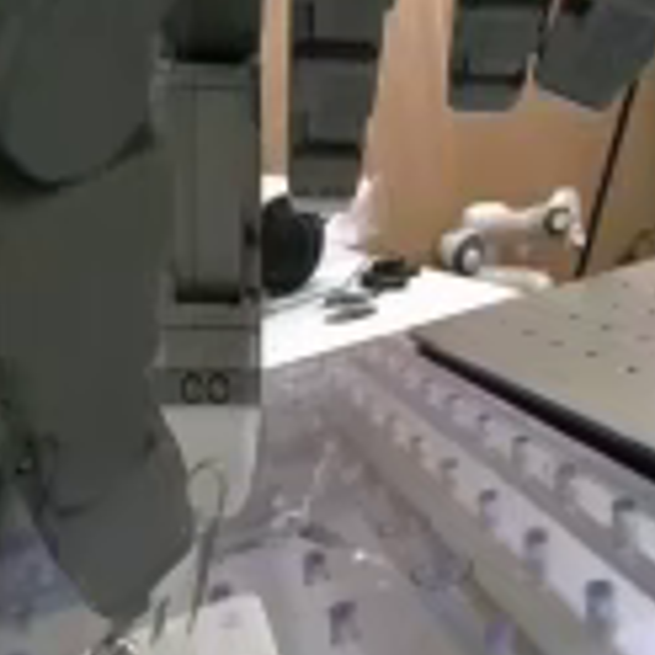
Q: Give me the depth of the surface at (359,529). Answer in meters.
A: The surface at (359,529) sits about 0.201 m away.
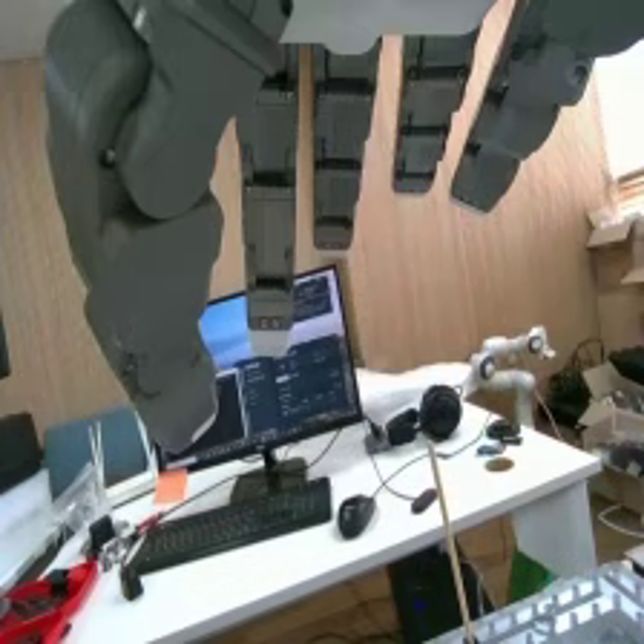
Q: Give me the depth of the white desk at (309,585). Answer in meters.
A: The white desk at (309,585) sits about 0.660 m away.
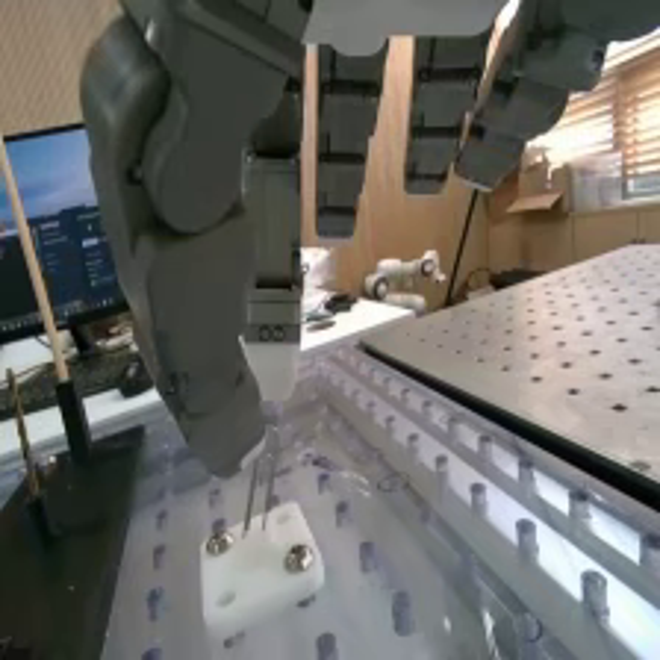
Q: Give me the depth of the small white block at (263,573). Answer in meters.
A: The small white block at (263,573) sits about 0.136 m away.
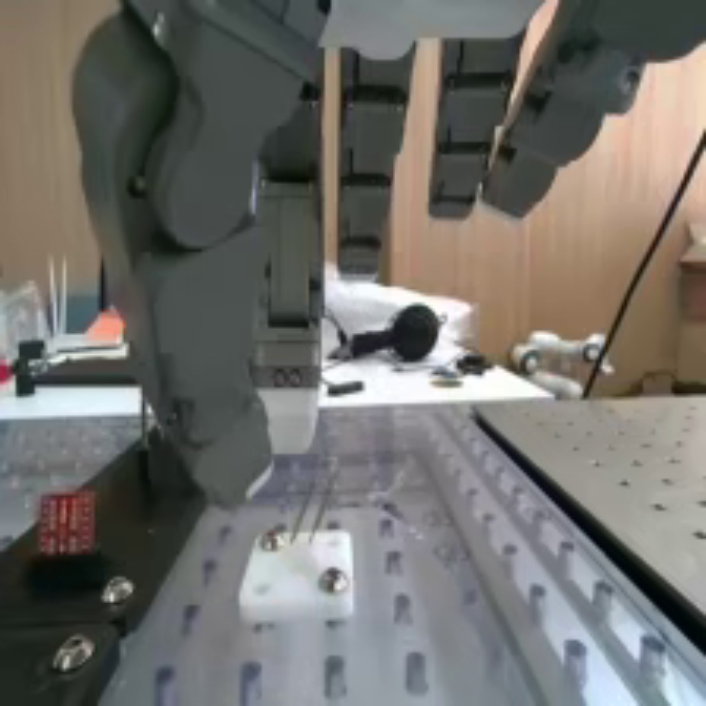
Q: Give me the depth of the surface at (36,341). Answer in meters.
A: The surface at (36,341) sits about 0.994 m away.
